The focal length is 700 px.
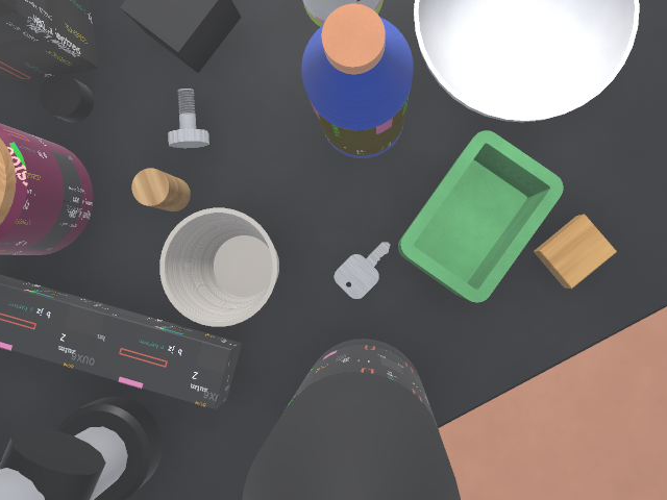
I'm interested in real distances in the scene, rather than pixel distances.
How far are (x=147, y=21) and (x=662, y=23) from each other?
362mm

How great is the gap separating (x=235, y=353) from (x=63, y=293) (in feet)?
0.458

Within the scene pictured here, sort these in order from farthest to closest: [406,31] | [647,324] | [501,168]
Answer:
1. [647,324]
2. [406,31]
3. [501,168]

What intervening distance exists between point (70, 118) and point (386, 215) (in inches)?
9.52

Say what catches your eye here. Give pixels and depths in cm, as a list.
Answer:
- bottle (359, 80): 35.4 cm
- block (574, 251): 48.3 cm
- bolt (188, 124): 50.4 cm
- key (361, 272): 51.0 cm

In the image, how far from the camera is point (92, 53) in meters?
0.519

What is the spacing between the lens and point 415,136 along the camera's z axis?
1.682ft

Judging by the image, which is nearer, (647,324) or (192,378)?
(192,378)

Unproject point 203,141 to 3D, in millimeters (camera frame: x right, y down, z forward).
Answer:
(-93, -78, 502)

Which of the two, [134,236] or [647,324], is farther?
[647,324]

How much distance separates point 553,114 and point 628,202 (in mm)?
102

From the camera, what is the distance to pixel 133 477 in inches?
19.16

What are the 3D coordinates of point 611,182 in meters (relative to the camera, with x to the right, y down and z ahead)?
(0.199, -0.048, 0.503)

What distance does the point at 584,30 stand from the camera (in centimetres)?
49.2

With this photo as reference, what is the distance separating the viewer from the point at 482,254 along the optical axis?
0.505 meters

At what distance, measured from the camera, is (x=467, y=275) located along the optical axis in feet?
1.659

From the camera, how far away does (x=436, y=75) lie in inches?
17.94

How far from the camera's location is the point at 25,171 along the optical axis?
1.391 ft
